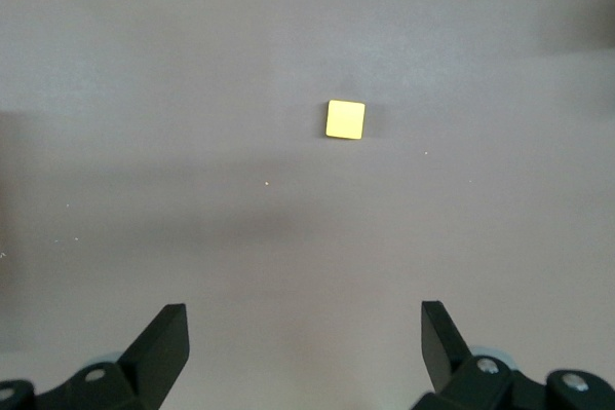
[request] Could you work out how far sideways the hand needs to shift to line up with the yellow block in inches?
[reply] 1.4 inches right
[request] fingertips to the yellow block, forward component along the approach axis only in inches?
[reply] 15.8 inches
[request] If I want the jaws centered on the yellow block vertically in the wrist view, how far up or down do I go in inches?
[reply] 3.3 inches up
